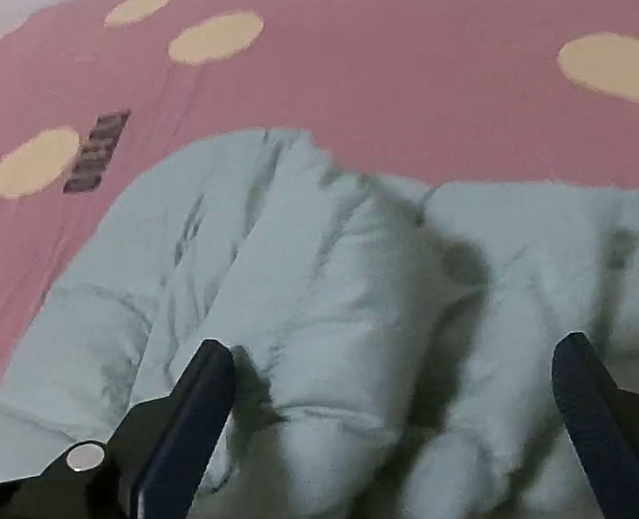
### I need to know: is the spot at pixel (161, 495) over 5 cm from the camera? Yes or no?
yes

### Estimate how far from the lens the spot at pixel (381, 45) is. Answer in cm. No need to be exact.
around 45 cm

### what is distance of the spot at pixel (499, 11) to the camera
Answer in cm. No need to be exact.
around 45 cm

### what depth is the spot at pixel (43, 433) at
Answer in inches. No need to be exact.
around 6 in

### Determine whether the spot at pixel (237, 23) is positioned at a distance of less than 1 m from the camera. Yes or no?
yes

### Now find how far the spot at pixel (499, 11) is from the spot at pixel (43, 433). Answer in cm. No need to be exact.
around 50 cm

